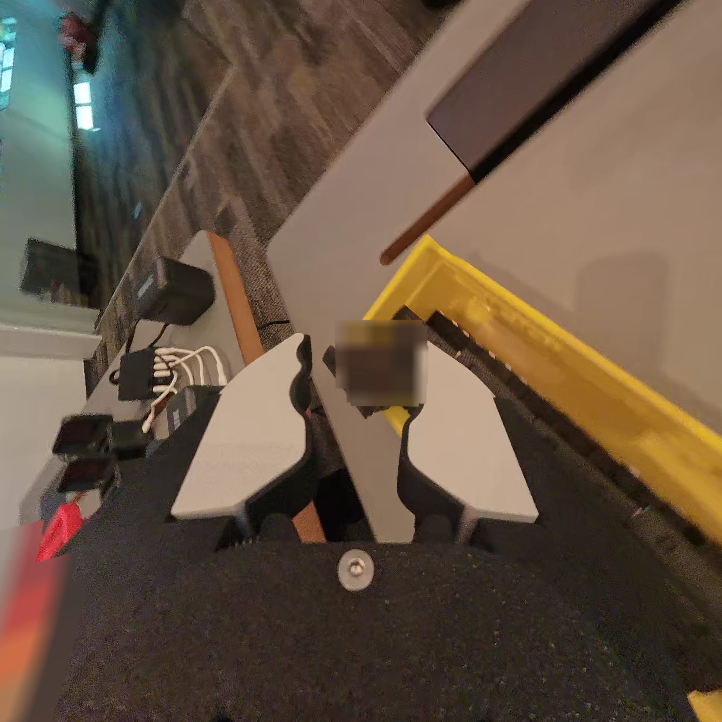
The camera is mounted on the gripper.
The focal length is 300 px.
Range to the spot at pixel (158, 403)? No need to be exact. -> roughly 39 cm
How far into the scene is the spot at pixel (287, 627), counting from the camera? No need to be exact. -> roughly 4 cm
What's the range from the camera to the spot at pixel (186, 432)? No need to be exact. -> roughly 8 cm
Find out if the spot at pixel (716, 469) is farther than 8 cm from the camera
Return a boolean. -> true
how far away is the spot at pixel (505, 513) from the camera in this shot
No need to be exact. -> roughly 6 cm
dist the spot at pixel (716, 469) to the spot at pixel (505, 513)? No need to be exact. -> roughly 15 cm
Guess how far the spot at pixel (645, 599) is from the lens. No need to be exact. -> roughly 14 cm
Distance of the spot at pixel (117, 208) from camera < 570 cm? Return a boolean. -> true
